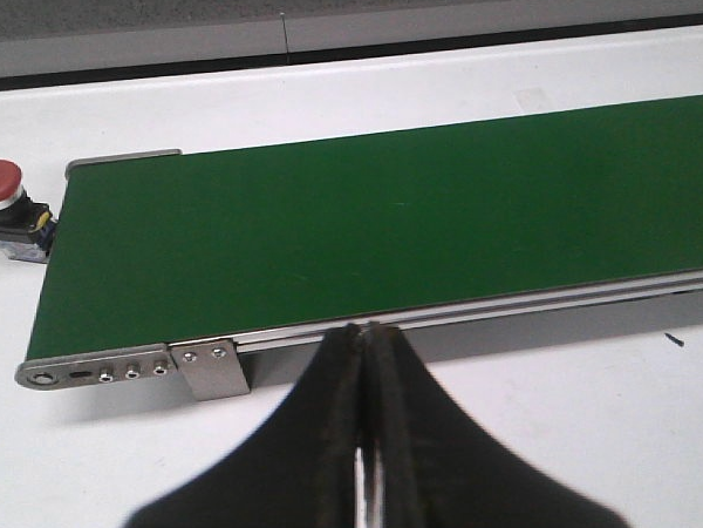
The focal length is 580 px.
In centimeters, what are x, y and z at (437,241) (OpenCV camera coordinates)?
(5.3, -1.4, 35.4)

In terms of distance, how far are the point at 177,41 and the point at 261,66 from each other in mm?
82

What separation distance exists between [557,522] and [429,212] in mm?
324

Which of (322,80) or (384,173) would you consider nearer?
(384,173)

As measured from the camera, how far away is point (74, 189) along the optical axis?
39.2 centimetres

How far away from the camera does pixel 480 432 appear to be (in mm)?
74

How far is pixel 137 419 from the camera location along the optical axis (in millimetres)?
368

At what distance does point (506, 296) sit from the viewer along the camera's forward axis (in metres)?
0.331

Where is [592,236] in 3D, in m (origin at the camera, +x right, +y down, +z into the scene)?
(0.147, -0.017, 0.352)

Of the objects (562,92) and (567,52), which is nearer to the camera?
(562,92)

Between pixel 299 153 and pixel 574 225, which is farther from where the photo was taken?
pixel 299 153

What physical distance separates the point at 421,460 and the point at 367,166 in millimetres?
342

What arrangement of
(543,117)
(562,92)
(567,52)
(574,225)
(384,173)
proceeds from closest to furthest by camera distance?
(574,225) → (384,173) → (543,117) → (562,92) → (567,52)

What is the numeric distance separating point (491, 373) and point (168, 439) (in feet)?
0.674

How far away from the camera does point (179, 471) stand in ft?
1.146

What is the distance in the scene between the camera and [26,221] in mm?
416

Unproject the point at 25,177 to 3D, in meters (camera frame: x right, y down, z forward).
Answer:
(-0.274, -0.073, 0.493)

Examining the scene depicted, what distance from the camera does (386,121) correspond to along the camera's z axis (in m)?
0.525

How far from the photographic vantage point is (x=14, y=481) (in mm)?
347

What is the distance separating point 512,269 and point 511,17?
34.3 cm

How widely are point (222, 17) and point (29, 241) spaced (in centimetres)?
25.9

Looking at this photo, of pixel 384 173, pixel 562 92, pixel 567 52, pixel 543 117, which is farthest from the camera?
pixel 567 52

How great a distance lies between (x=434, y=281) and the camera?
337mm
